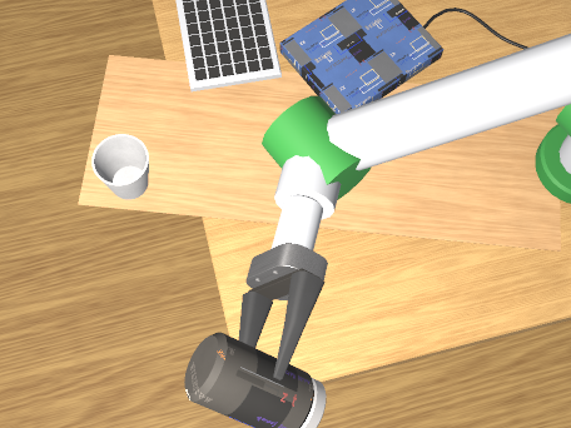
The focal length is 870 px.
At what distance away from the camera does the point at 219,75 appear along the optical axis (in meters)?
1.211

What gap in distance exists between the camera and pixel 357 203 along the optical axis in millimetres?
1163

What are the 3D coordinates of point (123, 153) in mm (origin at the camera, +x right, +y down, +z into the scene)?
(-215, -81, 1147)

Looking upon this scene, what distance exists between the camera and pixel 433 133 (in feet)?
2.976

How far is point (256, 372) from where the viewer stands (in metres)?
0.818

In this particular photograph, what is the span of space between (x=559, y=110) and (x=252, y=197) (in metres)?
0.452

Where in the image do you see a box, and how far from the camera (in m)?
[361,49], 1.216 m

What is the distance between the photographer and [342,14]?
1237 mm

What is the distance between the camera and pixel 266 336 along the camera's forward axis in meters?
1.101

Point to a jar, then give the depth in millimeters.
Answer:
(253,388), 814 millimeters

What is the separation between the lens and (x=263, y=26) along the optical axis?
1.239m

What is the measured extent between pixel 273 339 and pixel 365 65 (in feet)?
1.322

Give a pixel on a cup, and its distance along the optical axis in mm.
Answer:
[123,165], 1172 mm

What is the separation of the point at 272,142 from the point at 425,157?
0.989ft

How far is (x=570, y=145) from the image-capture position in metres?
1.108

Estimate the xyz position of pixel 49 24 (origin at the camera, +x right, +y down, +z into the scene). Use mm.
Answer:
(-629, -506, 2300)
